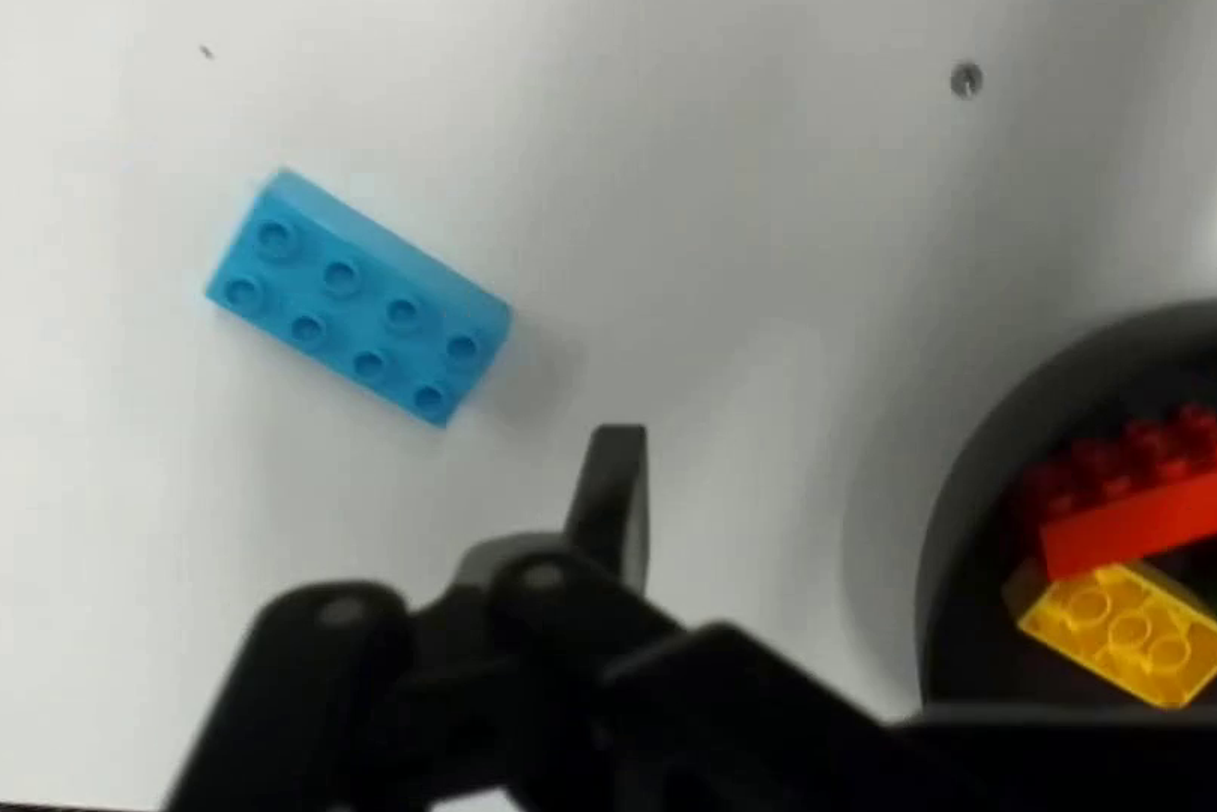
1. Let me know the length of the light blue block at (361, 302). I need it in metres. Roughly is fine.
Approximately 0.07 m.
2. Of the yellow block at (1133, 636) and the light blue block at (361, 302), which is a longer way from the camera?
That would be the yellow block.
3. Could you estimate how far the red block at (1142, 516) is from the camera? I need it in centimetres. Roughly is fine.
I'd say 29 cm.
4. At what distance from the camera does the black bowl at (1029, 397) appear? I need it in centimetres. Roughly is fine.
Close to 30 cm.
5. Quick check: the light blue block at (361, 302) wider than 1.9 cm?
Yes
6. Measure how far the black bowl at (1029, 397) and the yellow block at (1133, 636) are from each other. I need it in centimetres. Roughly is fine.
Approximately 8 cm.
